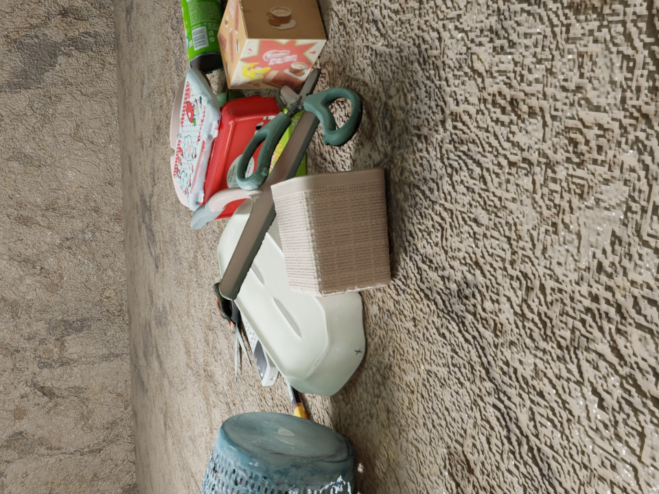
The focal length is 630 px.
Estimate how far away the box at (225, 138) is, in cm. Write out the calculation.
Opposite edges: (232, 100), (191, 210)
Physical size across the view ≈ 15.3 cm
Size in the image = sqrt((232 - 191)^2 + (210 - 100)^2) = 117 px
Distance from the camera = focal length * physical size / size in the image = 630 * 15.3 / 117 = 82.4 cm
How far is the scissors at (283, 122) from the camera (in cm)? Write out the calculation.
Opposite edges: (234, 172), (362, 106)
Physical size across the view ≈ 14.9 cm
Size in the image = sqrt((362 - 234)^2 + (172 - 106)^2) = 144 px
Distance from the camera = focal length * physical size / size in the image = 630 * 14.9 / 144 = 65.2 cm
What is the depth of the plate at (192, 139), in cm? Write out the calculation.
Opposite edges: (202, 74), (179, 199)
Physical size across the view ≈ 21.2 cm
Size in the image = sqrt((202 - 179)^2 + (199 - 74)^2) = 127 px
Distance from the camera = focal length * physical size / size in the image = 630 * 21.2 / 127 = 105.2 cm
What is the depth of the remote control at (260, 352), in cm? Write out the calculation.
Opposite edges: (244, 316), (266, 386)
Physical size across the view ≈ 11.4 cm
Size in the image = sqrt((266 - 244)^2 + (386 - 316)^2) = 73 px
Distance from the camera = focal length * physical size / size in the image = 630 * 11.4 / 73 = 98.4 cm
